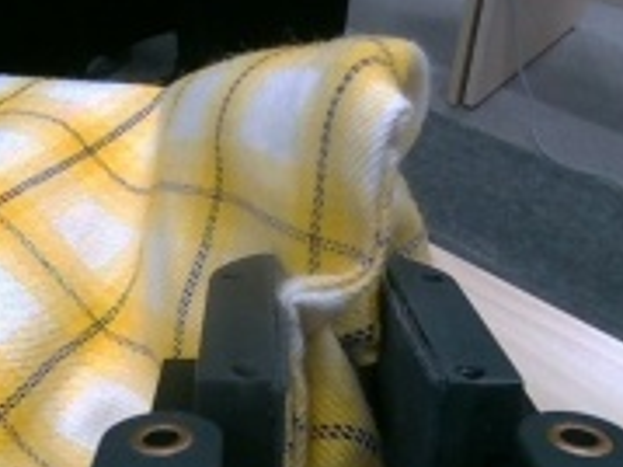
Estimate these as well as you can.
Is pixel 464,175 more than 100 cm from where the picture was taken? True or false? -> true
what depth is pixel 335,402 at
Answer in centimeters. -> It's about 8.5 cm away.
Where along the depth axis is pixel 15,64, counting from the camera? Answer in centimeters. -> 137.7 cm, roughly.
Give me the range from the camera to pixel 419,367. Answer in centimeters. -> Around 7.6 cm.
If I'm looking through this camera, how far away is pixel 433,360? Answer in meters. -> The camera is 0.076 m from pixel 433,360.
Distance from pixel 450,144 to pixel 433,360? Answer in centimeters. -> roughly 169.9 cm
